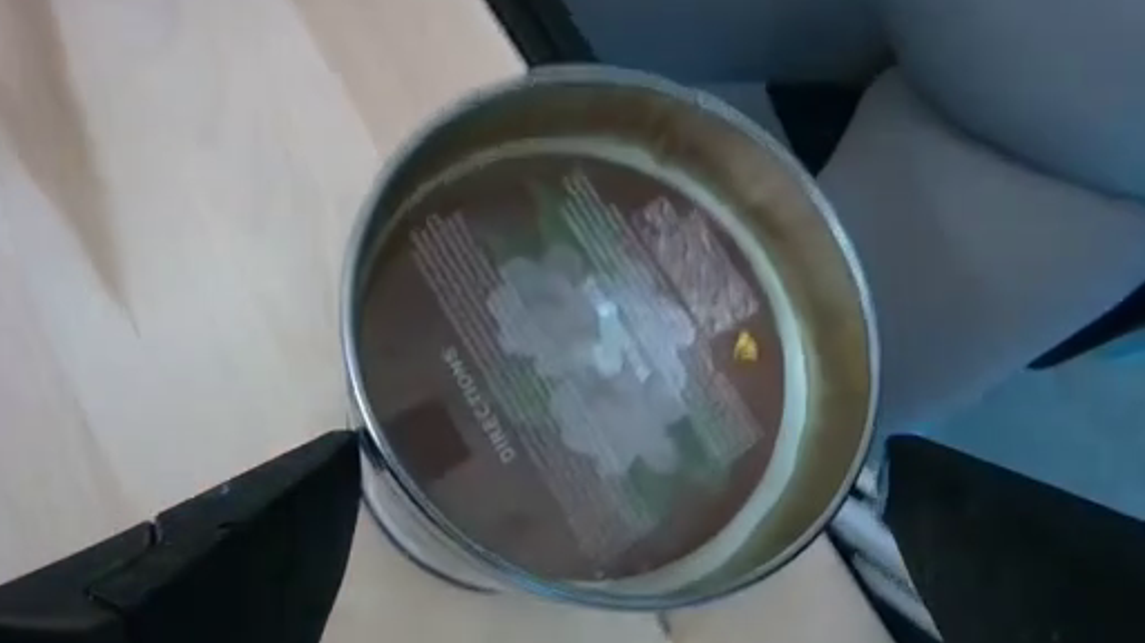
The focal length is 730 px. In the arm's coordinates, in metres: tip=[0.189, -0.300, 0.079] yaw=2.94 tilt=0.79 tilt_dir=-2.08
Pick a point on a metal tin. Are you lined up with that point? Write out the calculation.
Metal tin: at (612, 369)
Where the gripper would land if it went straight down: (623, 479)
Offset right in the picture ≈ -0.003 m
Offset up in the picture ≈ 0.016 m
Picture right, in the arm's axes = (cos(yaw), sin(yaw)) = (cos(2.94), sin(2.94)) = (-0.980, 0.200)
Picture up, in the arm's axes = (-sin(yaw), cos(yaw)) = (-0.200, -0.980)
Move = offset right × picture right + offset up × picture up = -0.003 × (-0.980, 0.200) + 0.016 × (-0.200, -0.980) = (0.000, -0.016) m
Goal = tip + move = (0.189, -0.300) + (0.000, -0.016) = (0.189, -0.316) m
Distance to move = √(0.000² + (-0.016)²) = 0.016 m
Lined up (within 0.02 m)? 0.016 < 0.02, so yes
